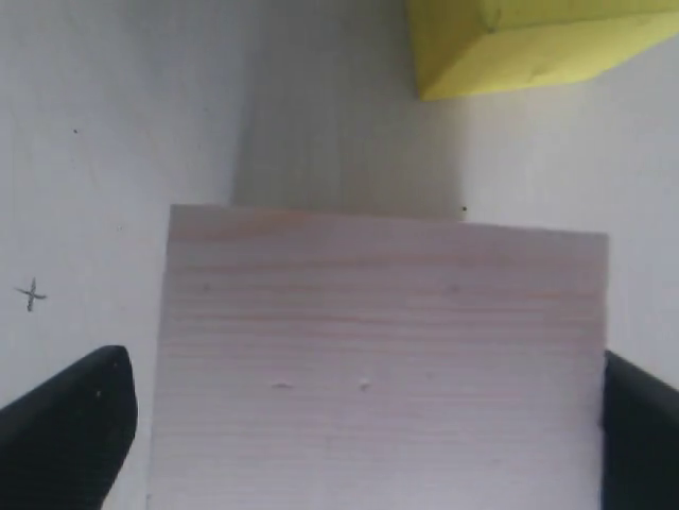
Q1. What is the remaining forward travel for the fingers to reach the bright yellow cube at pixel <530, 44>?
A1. Approximately 3.6cm.

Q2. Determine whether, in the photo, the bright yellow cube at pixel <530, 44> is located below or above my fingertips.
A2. Above.

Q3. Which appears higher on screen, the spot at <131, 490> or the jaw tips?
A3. The jaw tips.

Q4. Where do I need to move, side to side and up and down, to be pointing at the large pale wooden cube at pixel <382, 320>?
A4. 0.6cm to the right and 2.5cm up.

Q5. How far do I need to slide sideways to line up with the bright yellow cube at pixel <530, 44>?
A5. 4.6cm to the right.

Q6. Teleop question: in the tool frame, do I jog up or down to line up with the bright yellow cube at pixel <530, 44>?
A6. Up.

